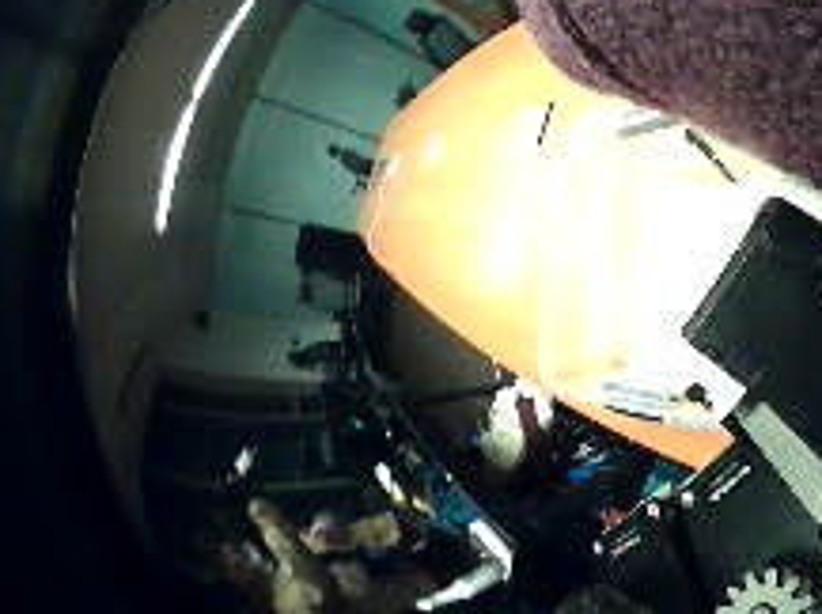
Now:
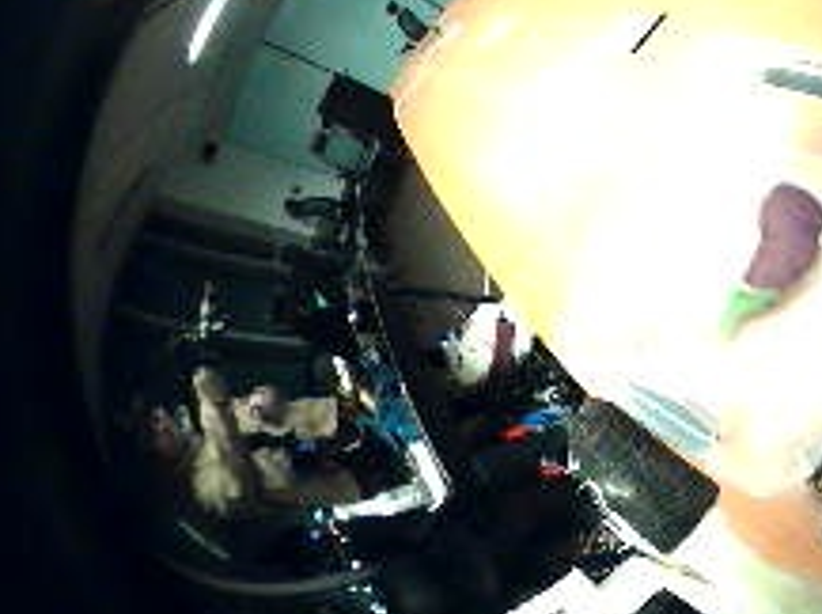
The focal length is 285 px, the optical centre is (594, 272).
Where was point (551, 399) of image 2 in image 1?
[587, 453]
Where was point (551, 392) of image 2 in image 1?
[585, 447]
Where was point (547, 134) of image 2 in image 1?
[499, 230]
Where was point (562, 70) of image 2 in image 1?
[494, 174]
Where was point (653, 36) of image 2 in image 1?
[549, 124]
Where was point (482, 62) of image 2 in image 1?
[430, 184]
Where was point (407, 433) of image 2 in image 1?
[464, 517]
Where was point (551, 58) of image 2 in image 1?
[482, 167]
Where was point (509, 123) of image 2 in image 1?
[468, 230]
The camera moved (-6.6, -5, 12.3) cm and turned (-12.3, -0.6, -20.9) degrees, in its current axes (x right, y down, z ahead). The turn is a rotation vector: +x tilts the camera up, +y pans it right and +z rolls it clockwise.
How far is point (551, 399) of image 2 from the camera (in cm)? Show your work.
In image 1: (587, 453)
Lens distortion: too large to triangulate
Estimated depth ≈ 108.3 cm
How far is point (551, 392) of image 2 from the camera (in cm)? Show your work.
In image 1: (585, 447)
Lens distortion: too large to triangulate
Estimated depth ≈ 108.9 cm
